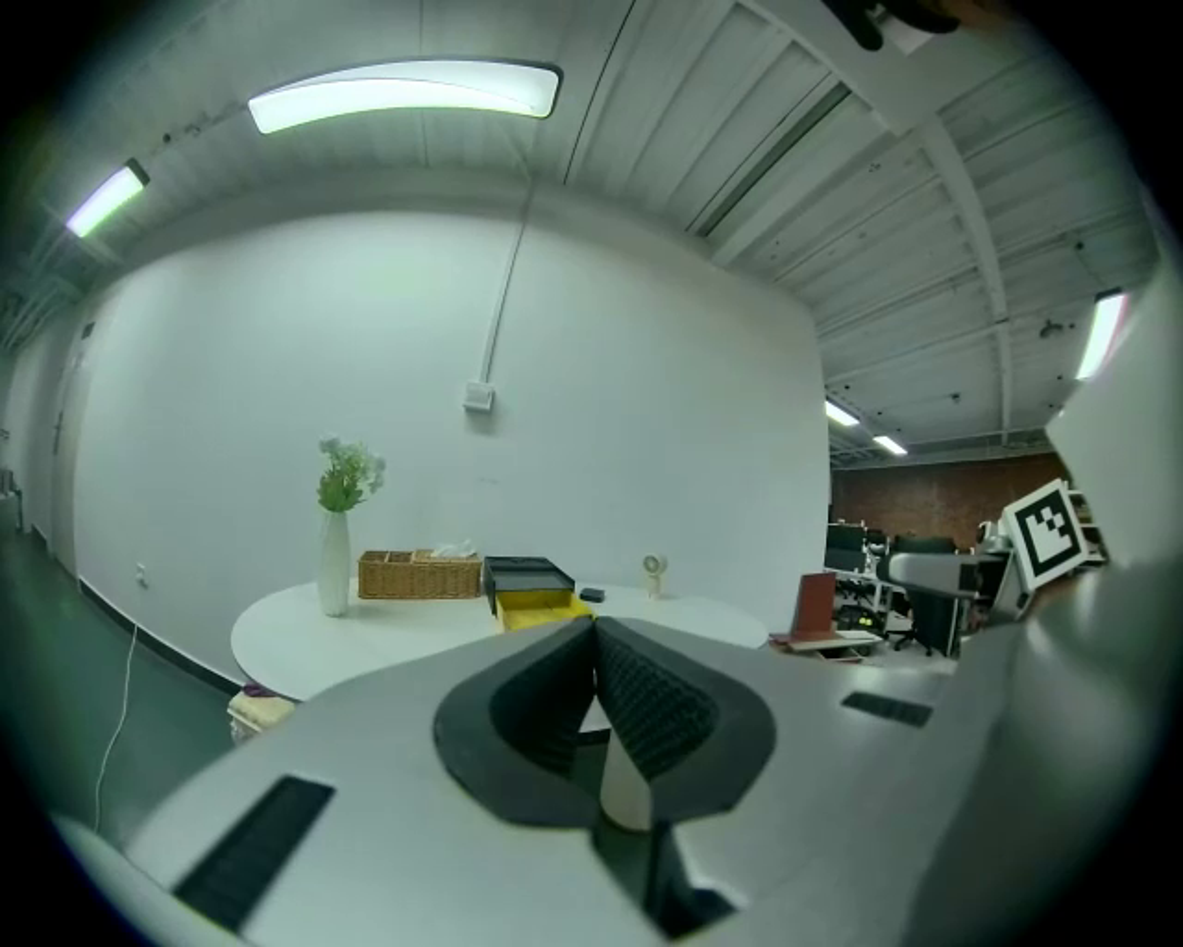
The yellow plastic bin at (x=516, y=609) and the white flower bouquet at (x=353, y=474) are 46.1 centimeters apart.
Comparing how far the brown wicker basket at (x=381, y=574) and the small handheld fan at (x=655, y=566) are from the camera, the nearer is the brown wicker basket.
